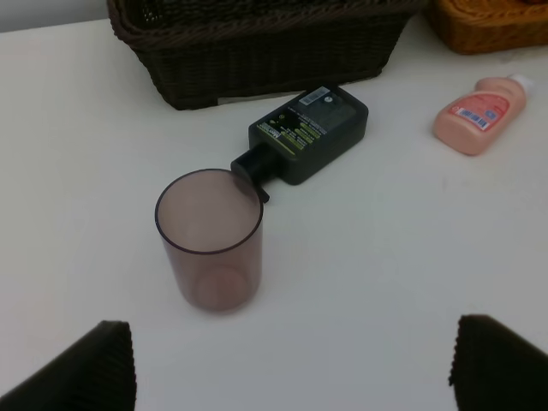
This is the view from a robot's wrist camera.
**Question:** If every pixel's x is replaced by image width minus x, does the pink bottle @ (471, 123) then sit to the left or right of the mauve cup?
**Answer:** left

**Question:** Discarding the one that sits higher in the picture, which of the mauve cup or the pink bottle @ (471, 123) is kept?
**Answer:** the mauve cup

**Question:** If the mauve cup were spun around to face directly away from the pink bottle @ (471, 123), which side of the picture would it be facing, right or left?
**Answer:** left

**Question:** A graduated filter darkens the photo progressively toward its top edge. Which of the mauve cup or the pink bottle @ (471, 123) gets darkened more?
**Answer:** the pink bottle

